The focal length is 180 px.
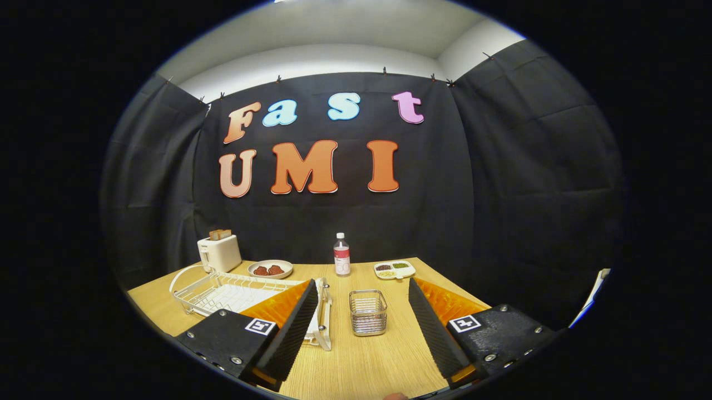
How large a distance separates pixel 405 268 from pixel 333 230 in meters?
0.406

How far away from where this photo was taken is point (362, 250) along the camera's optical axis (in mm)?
881

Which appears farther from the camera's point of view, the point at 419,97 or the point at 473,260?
the point at 419,97

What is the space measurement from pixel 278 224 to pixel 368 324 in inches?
29.42

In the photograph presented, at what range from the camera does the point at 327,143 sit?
87.2cm

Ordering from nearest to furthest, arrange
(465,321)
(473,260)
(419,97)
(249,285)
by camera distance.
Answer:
(465,321) → (249,285) → (473,260) → (419,97)

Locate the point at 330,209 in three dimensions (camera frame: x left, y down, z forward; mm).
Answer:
(151, 14, 876)

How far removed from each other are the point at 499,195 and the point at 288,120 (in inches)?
47.07

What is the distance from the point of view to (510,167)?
60.9cm

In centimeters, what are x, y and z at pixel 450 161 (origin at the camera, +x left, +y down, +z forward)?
(-47.3, -27.6, 85.9)

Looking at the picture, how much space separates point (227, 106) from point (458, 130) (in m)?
1.564

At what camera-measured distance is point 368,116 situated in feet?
2.899

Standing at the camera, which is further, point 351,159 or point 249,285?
point 351,159

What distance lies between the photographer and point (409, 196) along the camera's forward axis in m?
0.890

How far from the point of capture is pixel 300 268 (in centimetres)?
75.1

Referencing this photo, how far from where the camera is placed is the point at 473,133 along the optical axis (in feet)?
2.584

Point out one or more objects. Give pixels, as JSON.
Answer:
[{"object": "table", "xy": [361, 366]}]

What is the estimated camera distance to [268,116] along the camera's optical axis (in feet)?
2.832
